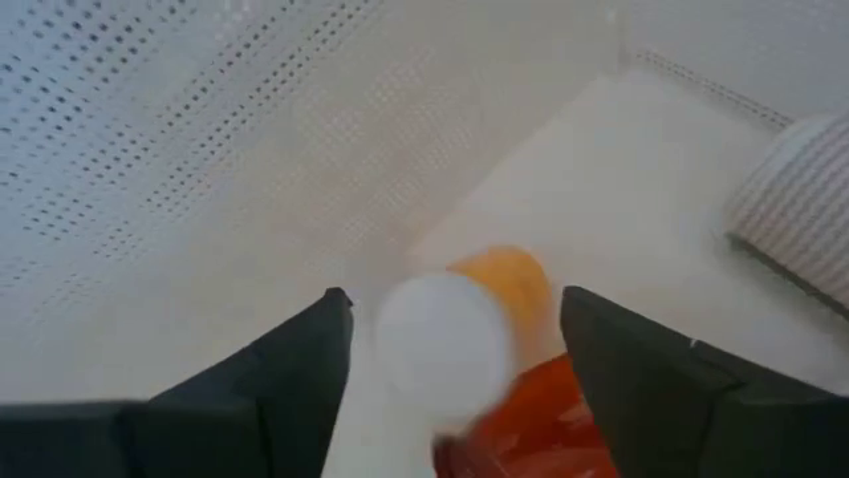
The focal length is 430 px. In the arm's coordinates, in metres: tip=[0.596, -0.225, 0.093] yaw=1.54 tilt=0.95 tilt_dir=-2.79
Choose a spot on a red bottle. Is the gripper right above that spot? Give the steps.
Red bottle: at (524, 398)
Going straight down, the gripper lands at: (537, 367)
Error right in the image ≈ -0.006 m
Error up in the image ≈ -0.012 m
Image right, in the arm's axes = (cos(yaw), sin(yaw)) = (cos(1.54), sin(1.54)) = (0.031, 1.000)
Image up, in the arm's axes = (-sin(yaw), cos(yaw)) = (-1.000, 0.031)
Move = error right × image right + error up × image up = -0.006 × (0.031, 1.000) + (-0.012) × (-1.000, 0.031) = (0.012, -0.006) m
Goal = tip + move = (0.596, -0.225) + (0.012, -0.006) = (0.608, -0.231) m
Length of the move = √(0.012² + (-0.006)²) = 0.013 m
Lined up (within 0.02 m)? 0.013 < 0.02, so yes
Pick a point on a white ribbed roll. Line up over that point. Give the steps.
White ribbed roll: at (793, 199)
Going straight down, the gripper lands at: (537, 367)
Error right in the image ≈ 0.089 m
Error up in the image ≈ 0.037 m
Image right, in the arm's axes = (cos(yaw), sin(yaw)) = (cos(1.54), sin(1.54)) = (0.031, 1.000)
Image up, in the arm's axes = (-sin(yaw), cos(yaw)) = (-1.000, 0.031)
Move = error right × image right + error up × image up = 0.089 × (0.031, 1.000) + 0.037 × (-1.000, 0.031) = (-0.034, 0.090) m
Goal = tip + move = (0.596, -0.225) + (-0.034, 0.090) = (0.562, -0.135) m
Length of the move = √((-0.034)² + 0.090²) = 0.096 m
Lined up before the move (within 0.02 m)? 0.096 ≥ 0.02, so no
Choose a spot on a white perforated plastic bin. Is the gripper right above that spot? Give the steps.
White perforated plastic bin: at (199, 146)
Going straight down, the gripper lands at: (537, 367)
Error right in the image ≈ -0.082 m
Error up in the image ≈ 0.061 m
Image right, in the arm's axes = (cos(yaw), sin(yaw)) = (cos(1.54), sin(1.54)) = (0.031, 1.000)
Image up, in the arm's axes = (-sin(yaw), cos(yaw)) = (-1.000, 0.031)
Move = error right × image right + error up × image up = -0.082 × (0.031, 1.000) + 0.061 × (-1.000, 0.031) = (-0.064, -0.080) m
Goal = tip + move = (0.596, -0.225) + (-0.064, -0.080) = (0.532, -0.305) m
Length of the move = √((-0.064)² + (-0.080)²) = 0.102 m
Lined up (within 0.02 m)? 0.102 ≥ 0.02, so no
